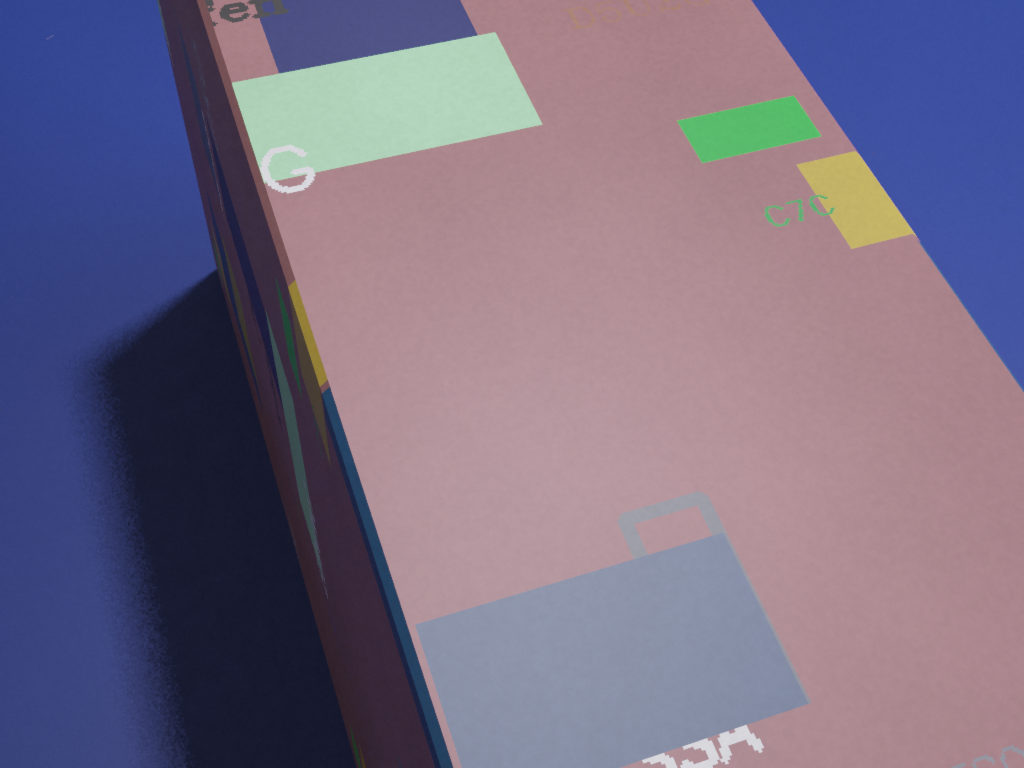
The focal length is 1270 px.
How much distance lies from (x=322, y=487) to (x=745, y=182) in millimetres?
59

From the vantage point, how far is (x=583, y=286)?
0.12m

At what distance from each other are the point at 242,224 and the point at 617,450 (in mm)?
79

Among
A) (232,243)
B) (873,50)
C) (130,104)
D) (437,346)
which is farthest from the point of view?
(873,50)

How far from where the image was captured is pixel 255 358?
0.788 ft

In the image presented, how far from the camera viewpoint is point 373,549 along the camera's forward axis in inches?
4.16

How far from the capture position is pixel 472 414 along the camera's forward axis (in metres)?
0.11

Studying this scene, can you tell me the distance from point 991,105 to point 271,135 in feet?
1.05

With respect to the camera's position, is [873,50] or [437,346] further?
[873,50]

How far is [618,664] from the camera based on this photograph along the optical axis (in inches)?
3.93

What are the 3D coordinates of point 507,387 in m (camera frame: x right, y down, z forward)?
(0.000, 0.000, 0.115)

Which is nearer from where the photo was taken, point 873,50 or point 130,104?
point 130,104

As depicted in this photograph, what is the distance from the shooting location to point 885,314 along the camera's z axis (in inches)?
4.80

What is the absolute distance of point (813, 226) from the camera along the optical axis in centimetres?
12.8

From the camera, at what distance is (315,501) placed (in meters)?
0.17

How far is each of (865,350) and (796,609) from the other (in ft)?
0.09

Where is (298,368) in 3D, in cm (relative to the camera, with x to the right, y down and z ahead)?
(-2.3, -0.2, 13.6)

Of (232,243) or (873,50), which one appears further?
(873,50)

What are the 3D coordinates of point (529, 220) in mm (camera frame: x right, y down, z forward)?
(2, -16, 127)

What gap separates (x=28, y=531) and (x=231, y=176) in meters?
0.16

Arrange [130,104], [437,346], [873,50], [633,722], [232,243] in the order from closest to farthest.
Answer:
1. [633,722]
2. [437,346]
3. [232,243]
4. [130,104]
5. [873,50]

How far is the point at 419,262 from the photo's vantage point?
12.3 centimetres

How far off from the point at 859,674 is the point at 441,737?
1.31 inches
